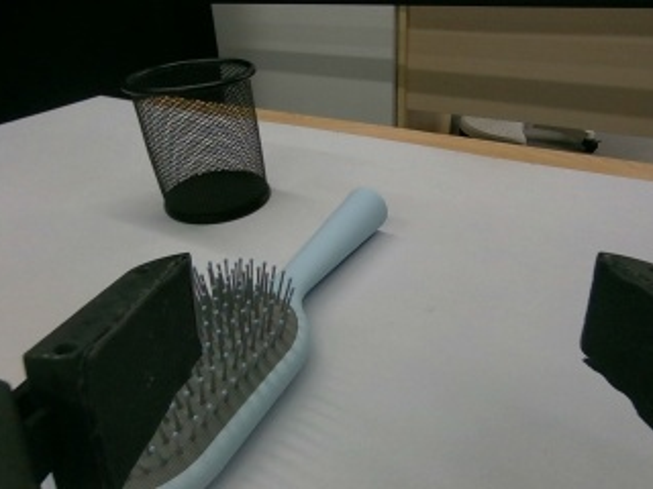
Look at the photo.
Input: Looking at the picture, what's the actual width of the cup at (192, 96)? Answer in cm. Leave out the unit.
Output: 7.6
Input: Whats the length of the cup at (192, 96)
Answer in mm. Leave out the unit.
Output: 127
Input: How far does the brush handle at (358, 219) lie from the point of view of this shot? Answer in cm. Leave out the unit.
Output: 28.0
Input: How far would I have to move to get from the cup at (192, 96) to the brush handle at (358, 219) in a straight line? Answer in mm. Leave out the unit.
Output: 128
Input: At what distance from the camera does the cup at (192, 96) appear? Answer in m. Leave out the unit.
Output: 0.276
